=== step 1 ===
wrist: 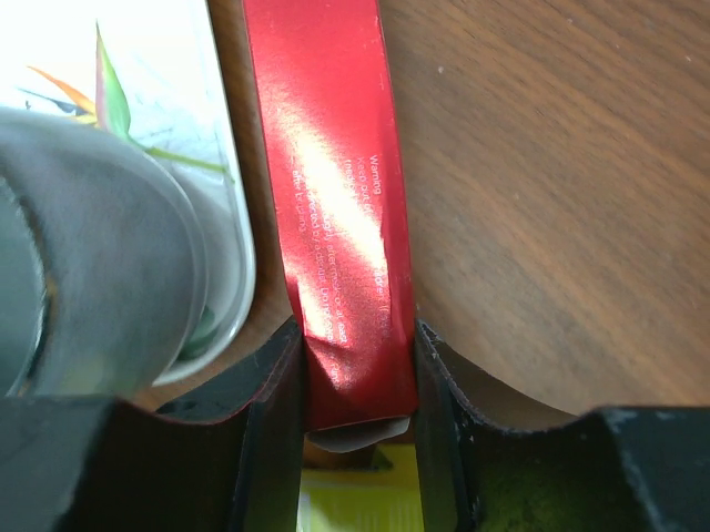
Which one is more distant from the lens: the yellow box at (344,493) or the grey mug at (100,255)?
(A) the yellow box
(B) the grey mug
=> (A) the yellow box
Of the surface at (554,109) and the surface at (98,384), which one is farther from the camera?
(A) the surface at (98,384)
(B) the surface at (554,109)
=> (B) the surface at (554,109)
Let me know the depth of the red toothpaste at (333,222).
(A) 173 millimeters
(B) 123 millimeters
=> (B) 123 millimeters
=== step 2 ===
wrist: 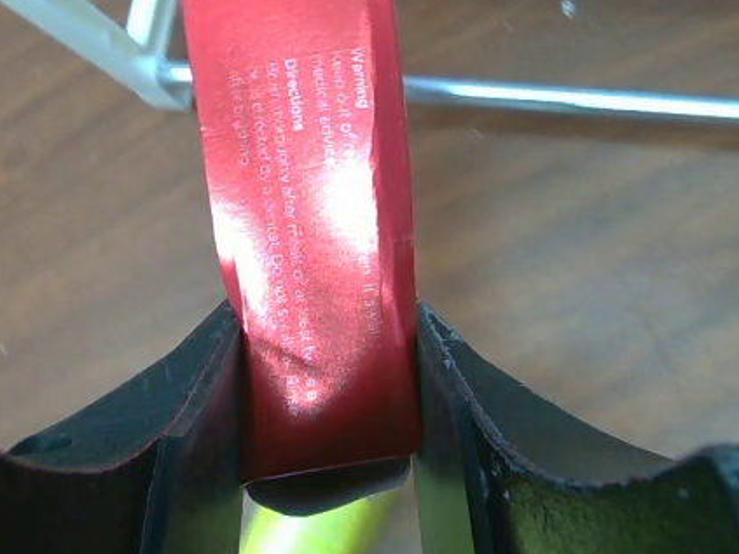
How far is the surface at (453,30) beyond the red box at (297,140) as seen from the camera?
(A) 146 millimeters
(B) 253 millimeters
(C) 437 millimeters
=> (A) 146 millimeters
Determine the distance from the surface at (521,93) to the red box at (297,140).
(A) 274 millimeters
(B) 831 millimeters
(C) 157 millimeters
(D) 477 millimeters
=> (C) 157 millimeters
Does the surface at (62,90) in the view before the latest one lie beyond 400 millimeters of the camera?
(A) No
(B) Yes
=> (A) No
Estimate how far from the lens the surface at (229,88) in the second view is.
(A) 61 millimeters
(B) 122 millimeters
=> (B) 122 millimeters
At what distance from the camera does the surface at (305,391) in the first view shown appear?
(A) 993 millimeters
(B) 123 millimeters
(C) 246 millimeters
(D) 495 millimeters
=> (B) 123 millimeters
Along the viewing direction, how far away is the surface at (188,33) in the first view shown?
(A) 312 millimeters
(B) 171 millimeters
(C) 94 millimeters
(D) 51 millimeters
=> (B) 171 millimeters
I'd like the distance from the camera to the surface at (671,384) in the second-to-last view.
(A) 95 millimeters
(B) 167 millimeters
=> (B) 167 millimeters
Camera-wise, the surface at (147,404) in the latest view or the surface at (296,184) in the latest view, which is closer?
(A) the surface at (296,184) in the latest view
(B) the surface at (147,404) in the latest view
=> (B) the surface at (147,404) in the latest view
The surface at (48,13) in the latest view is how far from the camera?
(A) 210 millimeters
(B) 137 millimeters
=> (A) 210 millimeters
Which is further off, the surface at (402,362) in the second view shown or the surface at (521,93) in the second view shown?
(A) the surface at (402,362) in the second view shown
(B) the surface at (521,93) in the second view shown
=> (B) the surface at (521,93) in the second view shown
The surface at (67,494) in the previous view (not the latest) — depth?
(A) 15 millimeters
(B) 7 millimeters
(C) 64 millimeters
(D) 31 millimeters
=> (D) 31 millimeters
